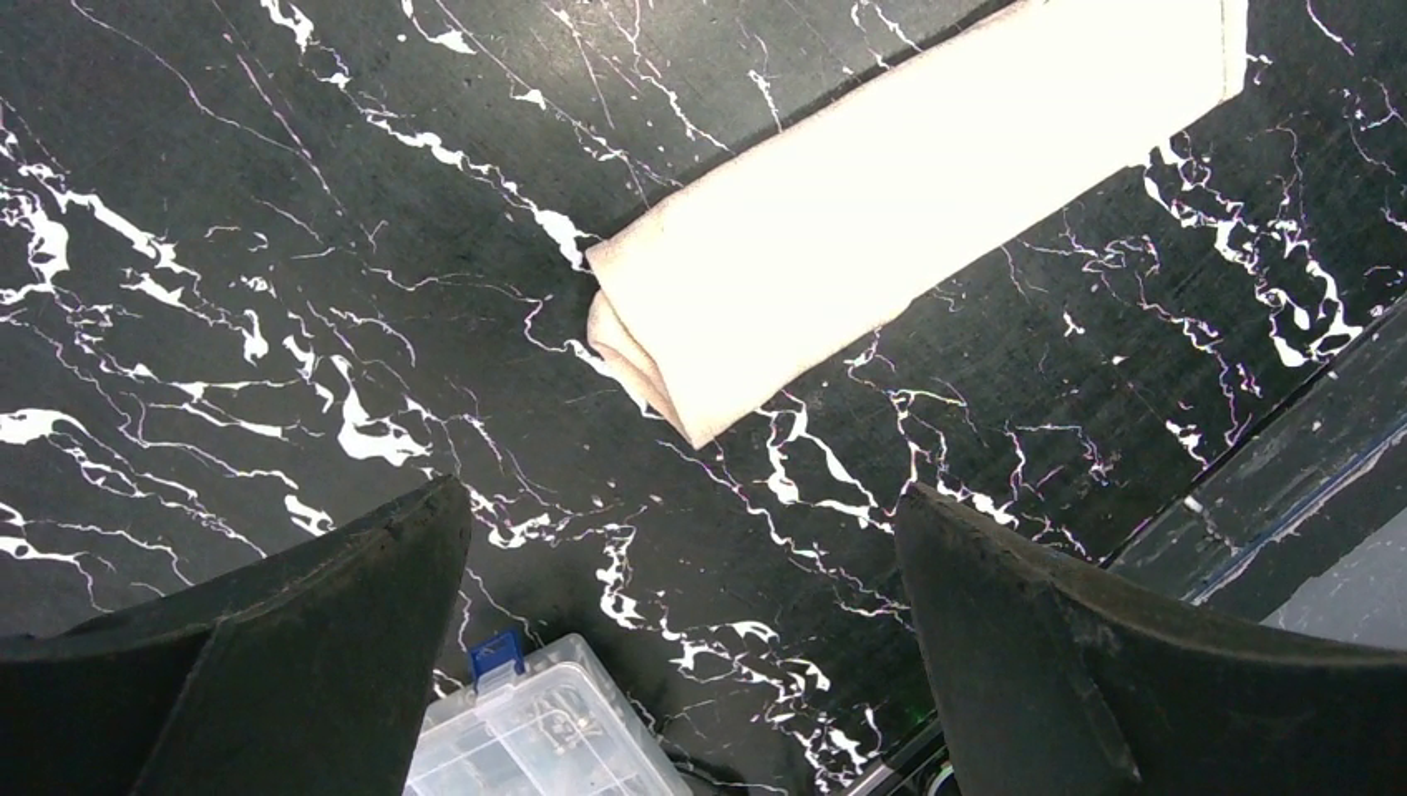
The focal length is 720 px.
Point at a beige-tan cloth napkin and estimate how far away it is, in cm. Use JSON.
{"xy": [788, 252], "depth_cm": 29.0}
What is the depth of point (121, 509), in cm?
31.8
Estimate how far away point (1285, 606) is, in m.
0.44
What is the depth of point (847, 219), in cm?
28.8
